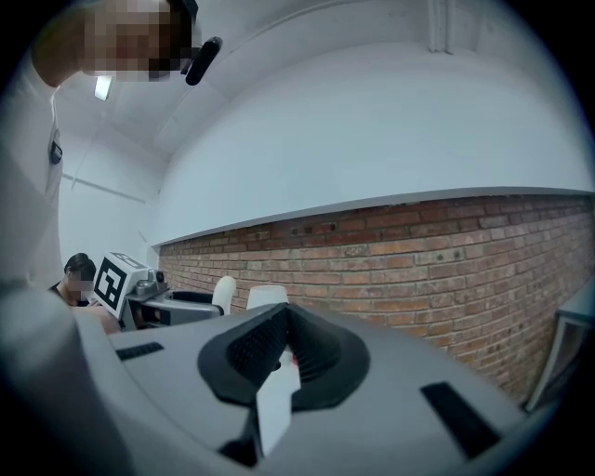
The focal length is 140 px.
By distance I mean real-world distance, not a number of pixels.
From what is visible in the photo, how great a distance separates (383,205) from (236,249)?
85.1cm

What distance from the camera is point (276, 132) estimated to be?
27.61 inches

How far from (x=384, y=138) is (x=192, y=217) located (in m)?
1.286

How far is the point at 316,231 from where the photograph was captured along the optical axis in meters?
0.654

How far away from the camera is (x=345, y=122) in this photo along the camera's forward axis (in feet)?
1.746

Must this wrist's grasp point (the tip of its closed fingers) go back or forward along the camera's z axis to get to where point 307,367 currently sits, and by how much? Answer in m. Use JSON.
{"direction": "back", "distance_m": 0.028}

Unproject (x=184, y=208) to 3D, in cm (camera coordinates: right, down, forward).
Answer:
(-99.7, -25.3, 105.5)

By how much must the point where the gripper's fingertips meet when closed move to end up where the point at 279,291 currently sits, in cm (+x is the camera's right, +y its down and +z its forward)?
(-5.8, 16.0, 41.9)

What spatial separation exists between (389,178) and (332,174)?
212 millimetres

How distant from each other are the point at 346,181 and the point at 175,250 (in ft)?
6.036

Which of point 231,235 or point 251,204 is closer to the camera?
point 251,204

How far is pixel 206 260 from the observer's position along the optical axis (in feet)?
3.266

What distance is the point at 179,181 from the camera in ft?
4.142

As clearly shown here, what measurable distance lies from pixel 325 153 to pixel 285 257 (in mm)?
520

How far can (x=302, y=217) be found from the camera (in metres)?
0.697

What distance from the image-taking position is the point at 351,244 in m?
0.574

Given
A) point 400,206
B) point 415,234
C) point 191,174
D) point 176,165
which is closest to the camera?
point 415,234

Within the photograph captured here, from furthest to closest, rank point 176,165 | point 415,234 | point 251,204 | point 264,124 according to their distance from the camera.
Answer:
point 176,165 → point 264,124 → point 251,204 → point 415,234

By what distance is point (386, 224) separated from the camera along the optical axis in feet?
1.718

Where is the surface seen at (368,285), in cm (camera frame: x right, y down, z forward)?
(29.4, 19.8, 51.4)

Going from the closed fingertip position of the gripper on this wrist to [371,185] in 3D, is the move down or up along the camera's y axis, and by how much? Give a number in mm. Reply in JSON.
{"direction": "up", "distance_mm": 236}

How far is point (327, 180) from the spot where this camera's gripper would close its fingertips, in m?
0.515

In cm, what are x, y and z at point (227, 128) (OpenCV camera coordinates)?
(-60.5, -95.6, 98.8)

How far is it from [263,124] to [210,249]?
98.4 centimetres

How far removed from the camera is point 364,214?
1.866 ft

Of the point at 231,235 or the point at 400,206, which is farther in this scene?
the point at 231,235

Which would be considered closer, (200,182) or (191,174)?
(200,182)
